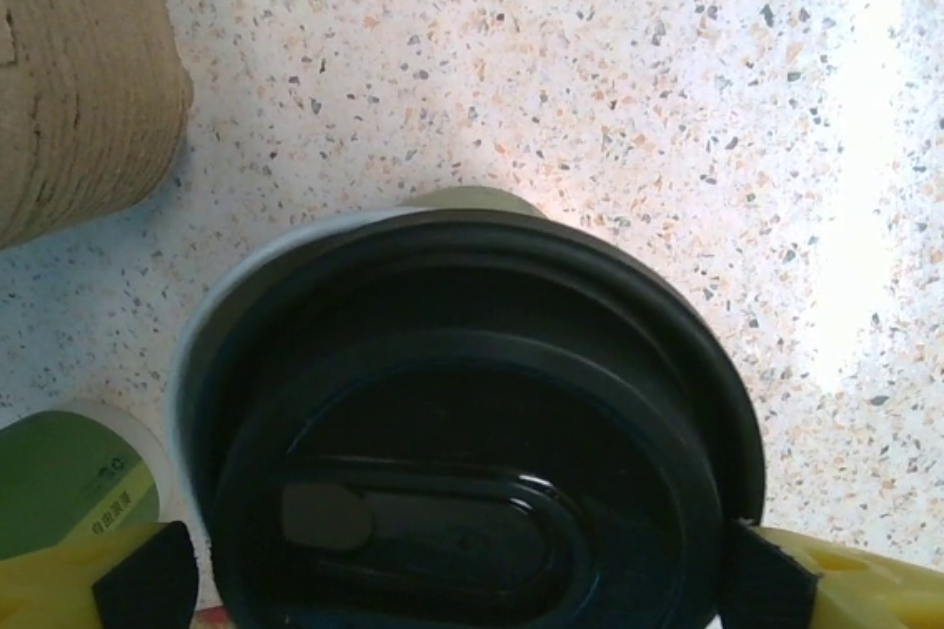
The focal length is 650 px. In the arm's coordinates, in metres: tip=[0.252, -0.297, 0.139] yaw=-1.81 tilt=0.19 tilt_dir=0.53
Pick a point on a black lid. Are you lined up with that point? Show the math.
Black lid: at (488, 438)
Going straight down, the gripper lands at: (454, 558)
Gap right in the image ≈ 0.005 m
Gap up in the image ≈ 0.022 m
Image right, in the arm's axes = (cos(yaw), sin(yaw)) = (cos(-1.81), sin(-1.81)) = (-0.237, -0.972)
Image up, in the arm's axes = (-sin(yaw), cos(yaw)) = (0.972, -0.237)
Move = gap right · image right + gap up · image up = 0.005 · (-0.237, -0.972) + 0.022 · (0.972, -0.237) = (0.020, -0.010) m
Goal = tip + move = (0.252, -0.297) + (0.020, -0.010) = (0.272, -0.307) m
Distance to move = √(0.020² + (-0.010)²) = 0.022 m
Lined up (within 0.02 m)? 0.022 ≥ 0.02, so no
